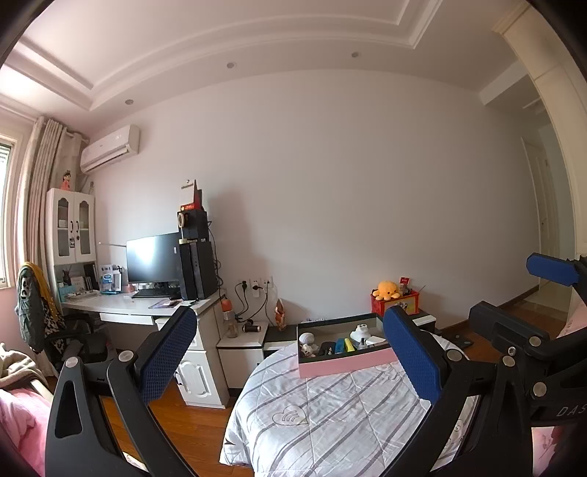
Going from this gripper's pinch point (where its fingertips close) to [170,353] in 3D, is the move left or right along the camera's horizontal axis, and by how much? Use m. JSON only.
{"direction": "left", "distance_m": 0.054}

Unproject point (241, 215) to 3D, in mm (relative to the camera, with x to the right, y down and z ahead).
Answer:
(-349, -191, 1670)

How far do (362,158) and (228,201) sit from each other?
1.11 meters

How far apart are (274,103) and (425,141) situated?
1.39 meters

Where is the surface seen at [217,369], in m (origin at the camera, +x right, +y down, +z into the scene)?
(-0.442, 0.807, 1.216)

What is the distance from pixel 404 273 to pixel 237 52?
2.24 metres

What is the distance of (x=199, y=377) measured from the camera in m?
1.13

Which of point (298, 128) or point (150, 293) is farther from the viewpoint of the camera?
point (298, 128)

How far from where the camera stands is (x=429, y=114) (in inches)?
64.60

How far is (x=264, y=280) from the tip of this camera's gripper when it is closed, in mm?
1557

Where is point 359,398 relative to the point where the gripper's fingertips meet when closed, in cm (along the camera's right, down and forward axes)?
(14.9, 29.1, 23.8)

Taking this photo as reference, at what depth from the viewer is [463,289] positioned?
1.60 metres

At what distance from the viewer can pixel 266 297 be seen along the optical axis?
5.389 ft

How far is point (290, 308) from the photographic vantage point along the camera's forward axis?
1648 millimetres

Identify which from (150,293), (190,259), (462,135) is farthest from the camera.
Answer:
(462,135)

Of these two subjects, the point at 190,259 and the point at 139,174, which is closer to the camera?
the point at 190,259

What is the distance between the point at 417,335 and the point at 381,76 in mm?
2452

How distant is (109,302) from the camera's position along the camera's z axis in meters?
1.31

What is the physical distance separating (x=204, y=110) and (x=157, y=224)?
43.19 inches

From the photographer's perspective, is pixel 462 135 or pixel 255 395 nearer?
pixel 255 395

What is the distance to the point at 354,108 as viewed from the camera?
1663mm

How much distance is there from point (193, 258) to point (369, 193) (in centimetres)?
135.0

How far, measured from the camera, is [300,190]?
1663 mm

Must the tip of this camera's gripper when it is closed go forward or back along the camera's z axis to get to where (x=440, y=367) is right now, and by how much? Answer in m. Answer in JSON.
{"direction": "back", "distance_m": 0.074}

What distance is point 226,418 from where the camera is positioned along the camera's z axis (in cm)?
105.1

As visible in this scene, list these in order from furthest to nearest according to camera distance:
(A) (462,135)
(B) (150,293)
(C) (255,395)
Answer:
1. (A) (462,135)
2. (B) (150,293)
3. (C) (255,395)

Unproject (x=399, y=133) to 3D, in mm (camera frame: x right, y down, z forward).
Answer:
(983, -944, 1650)
